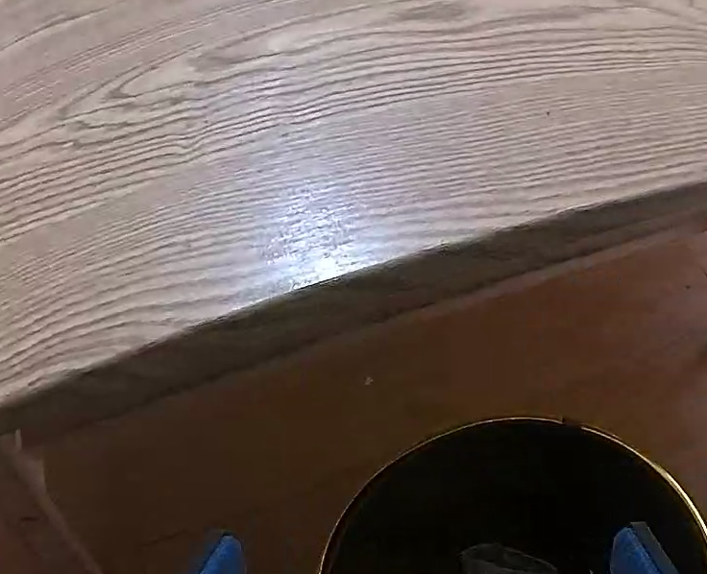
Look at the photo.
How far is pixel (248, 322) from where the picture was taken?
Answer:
18.9 centimetres.
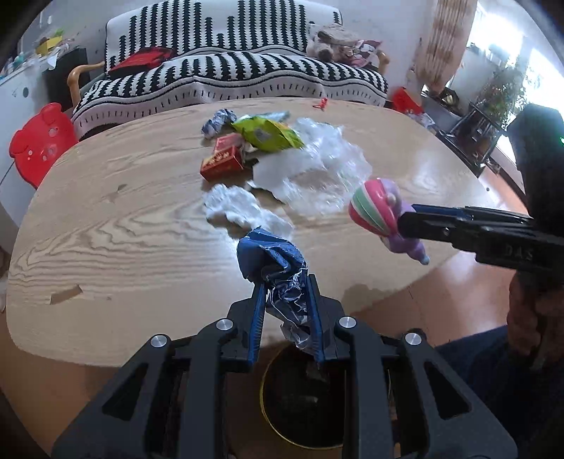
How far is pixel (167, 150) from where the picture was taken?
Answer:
32.5 centimetres.
